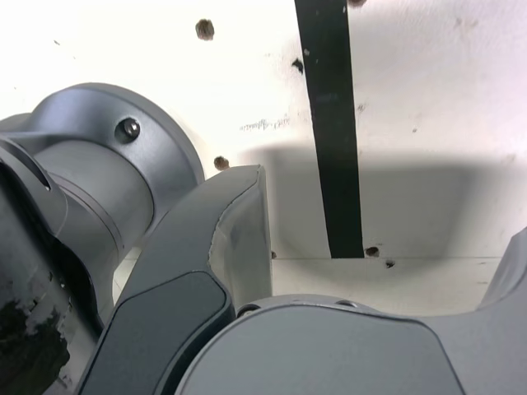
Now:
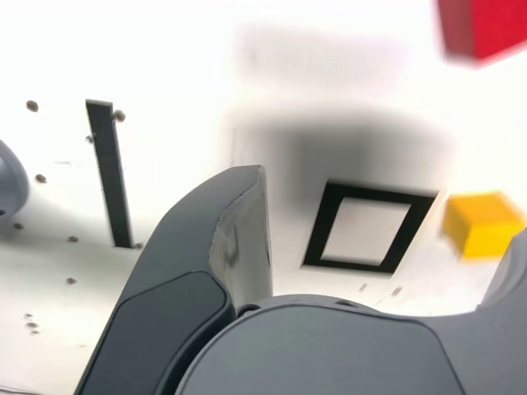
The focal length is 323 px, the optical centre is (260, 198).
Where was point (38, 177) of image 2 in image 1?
[218, 162]
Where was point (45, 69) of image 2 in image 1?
out of view
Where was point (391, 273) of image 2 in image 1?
out of view
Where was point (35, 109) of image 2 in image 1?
[209, 35]
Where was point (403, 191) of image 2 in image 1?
out of view
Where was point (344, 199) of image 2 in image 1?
out of view
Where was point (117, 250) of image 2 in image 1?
[334, 265]
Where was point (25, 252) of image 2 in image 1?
hidden
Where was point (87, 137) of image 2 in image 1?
[295, 63]
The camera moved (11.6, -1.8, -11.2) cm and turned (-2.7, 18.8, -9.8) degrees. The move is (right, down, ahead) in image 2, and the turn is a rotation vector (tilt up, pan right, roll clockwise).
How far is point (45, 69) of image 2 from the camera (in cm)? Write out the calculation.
Same point in image 1: out of view, so can't triangulate
Depth ≈ 22.2 cm
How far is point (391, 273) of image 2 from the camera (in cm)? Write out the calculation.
Same point in image 1: out of view, so can't triangulate
Depth ≈ 33.3 cm
